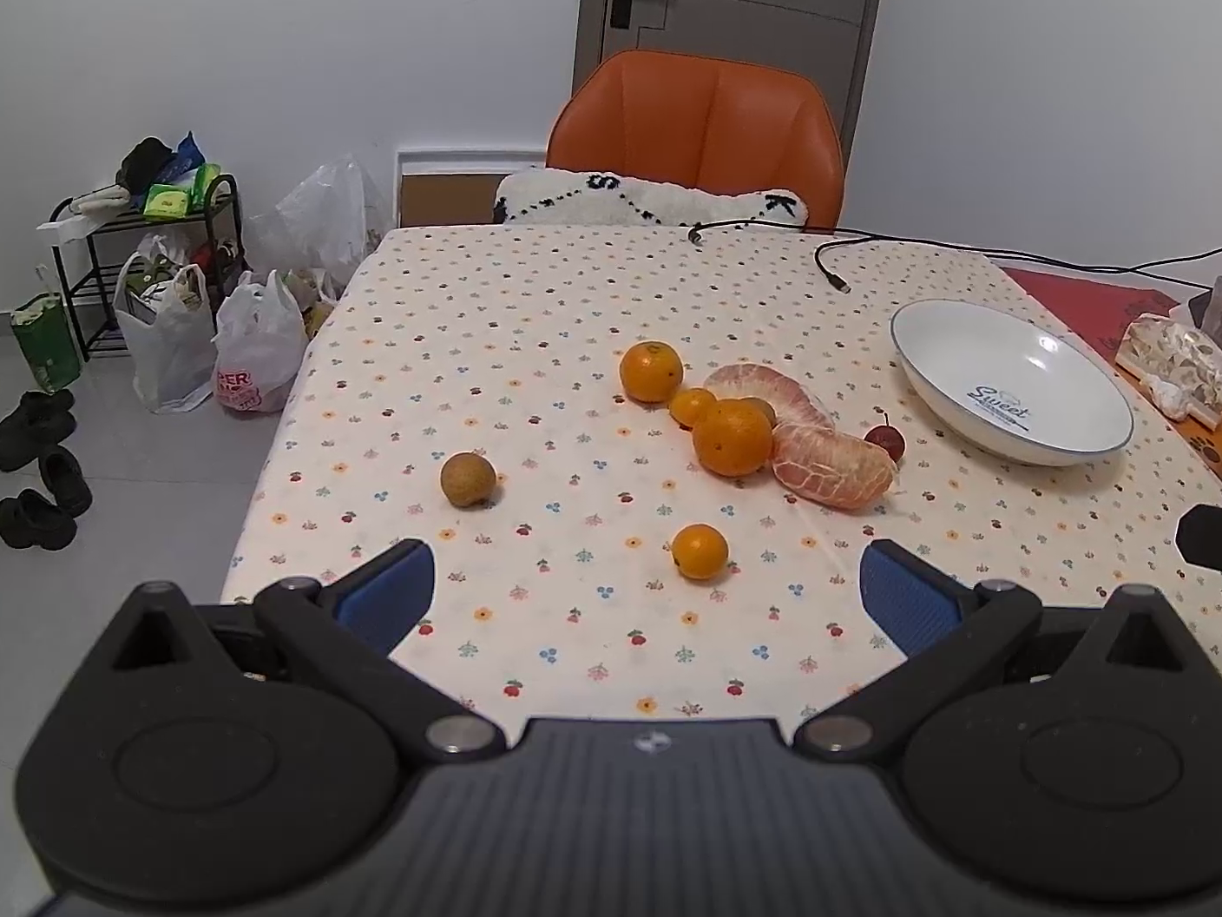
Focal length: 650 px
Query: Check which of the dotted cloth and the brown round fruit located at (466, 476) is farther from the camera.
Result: The dotted cloth is the farther one.
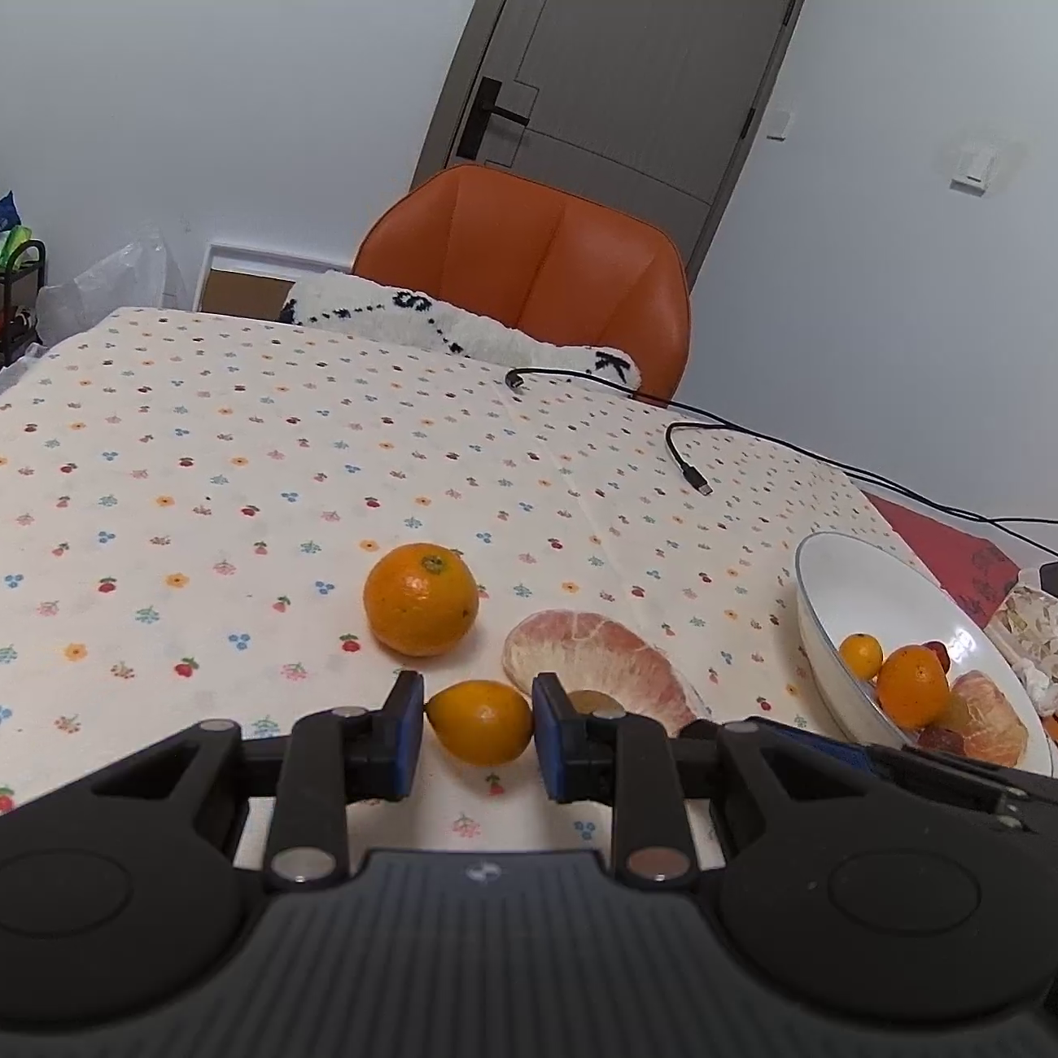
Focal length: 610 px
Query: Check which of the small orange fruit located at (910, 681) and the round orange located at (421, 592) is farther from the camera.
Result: The small orange fruit is the farther one.
